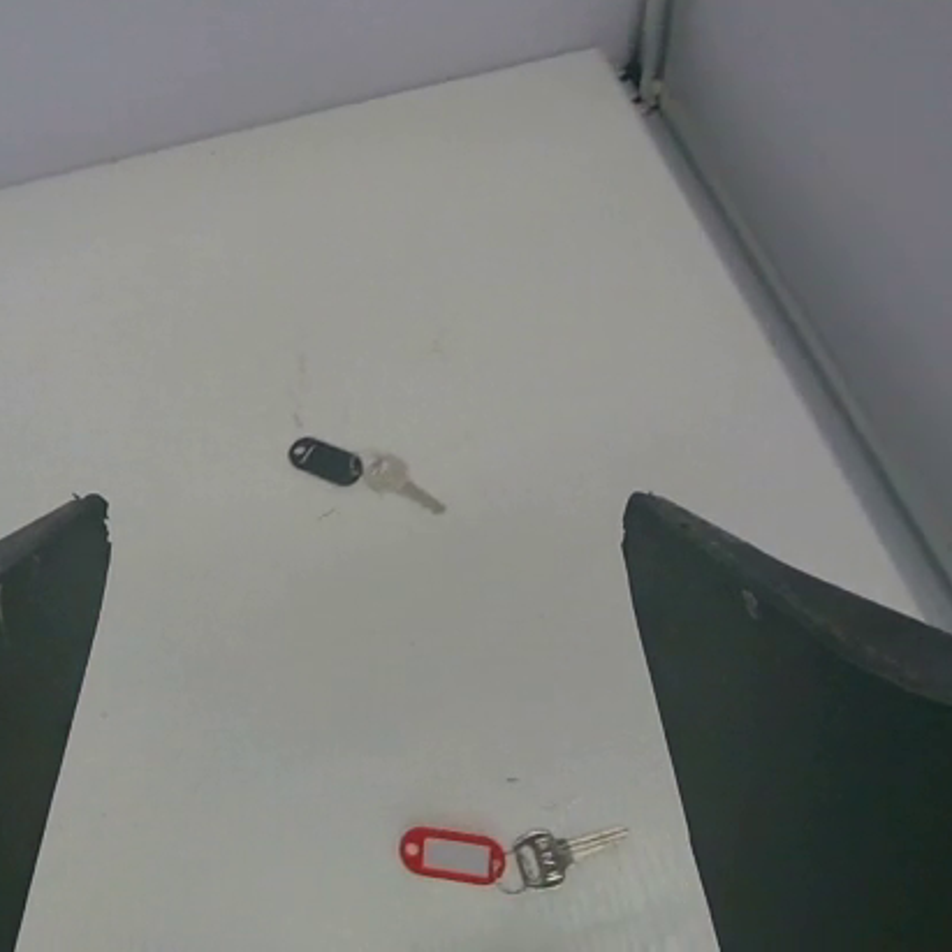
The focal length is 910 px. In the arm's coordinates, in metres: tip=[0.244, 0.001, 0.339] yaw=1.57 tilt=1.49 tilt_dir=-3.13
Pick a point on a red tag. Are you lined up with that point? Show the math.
Red tag: at (438, 853)
Going straight down, the gripper lands at: (459, 841)
Gap right in the picture ≈ -0.010 m
Gap up in the picture ≈ -0.005 m
Picture right, in the arm's axes = (cos(yaw), sin(yaw)) = (cos(1.57), sin(1.57)) = (0.001, 1.000)
Picture up, in the arm's axes = (-sin(yaw), cos(yaw)) = (-1.000, 0.001)
Move = gap right × picture right + gap up × picture up = -0.010 × (0.001, 1.000) + (-0.005) × (-1.000, 0.001) = (0.005, -0.010) m
Target = tip + move = (0.244, 0.001) + (0.005, -0.010) = (0.249, -0.009) m
Distance to move = √(0.005² + (-0.010)²) = 0.011 m
Lined up (within 0.02 m)? 0.011 < 0.02, so yes
